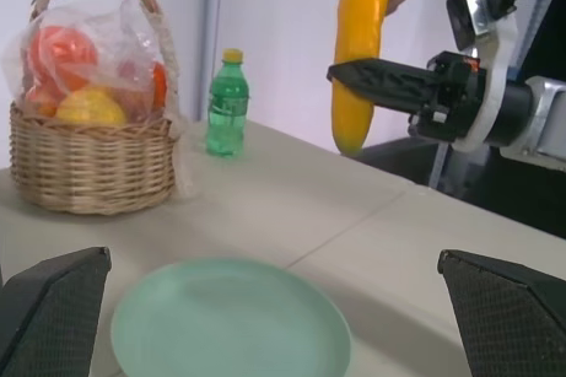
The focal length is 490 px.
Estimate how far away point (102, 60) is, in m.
0.501
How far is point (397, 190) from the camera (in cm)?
71.7
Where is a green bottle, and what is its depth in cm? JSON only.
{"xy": [228, 106], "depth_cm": 70.9}
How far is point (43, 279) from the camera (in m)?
0.077
